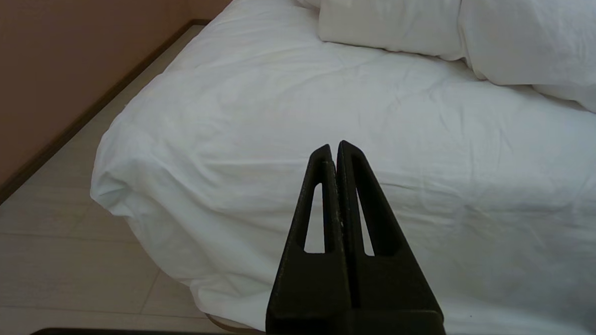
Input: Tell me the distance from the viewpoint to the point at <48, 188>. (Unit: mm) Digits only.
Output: 1060
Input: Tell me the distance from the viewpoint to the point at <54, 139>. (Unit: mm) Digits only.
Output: 1204
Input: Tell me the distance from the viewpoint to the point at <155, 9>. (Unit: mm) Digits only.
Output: 1879
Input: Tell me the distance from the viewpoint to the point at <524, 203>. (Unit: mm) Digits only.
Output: 327
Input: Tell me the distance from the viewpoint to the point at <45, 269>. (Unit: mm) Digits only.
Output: 846
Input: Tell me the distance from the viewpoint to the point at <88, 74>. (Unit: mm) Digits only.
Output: 1364
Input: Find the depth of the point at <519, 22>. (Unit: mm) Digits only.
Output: 361
